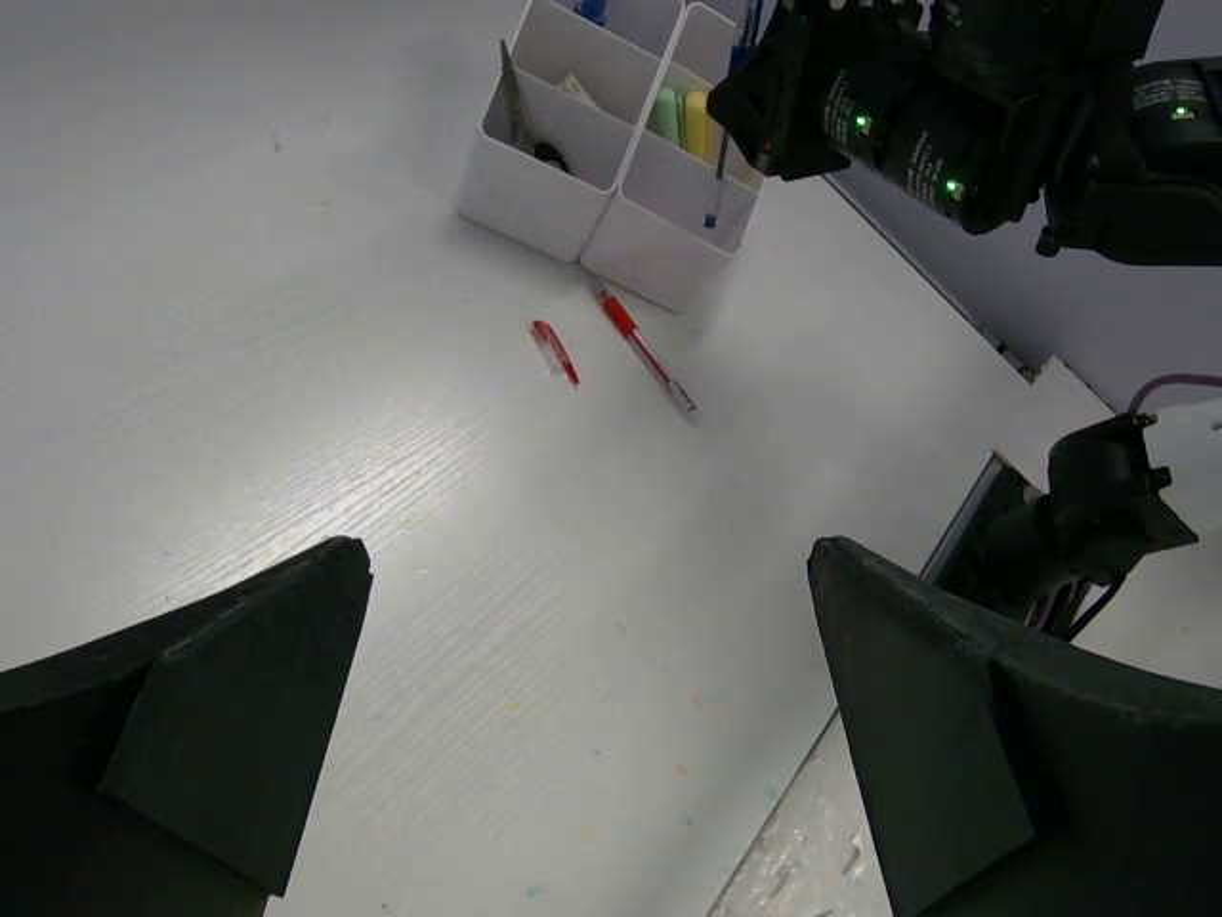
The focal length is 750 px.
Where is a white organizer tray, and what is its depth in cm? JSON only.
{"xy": [625, 214], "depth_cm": 48.7}
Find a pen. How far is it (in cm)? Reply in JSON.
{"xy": [613, 306], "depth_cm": 52.6}
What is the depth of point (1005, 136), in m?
0.30
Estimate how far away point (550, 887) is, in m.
0.34
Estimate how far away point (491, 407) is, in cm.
45.2
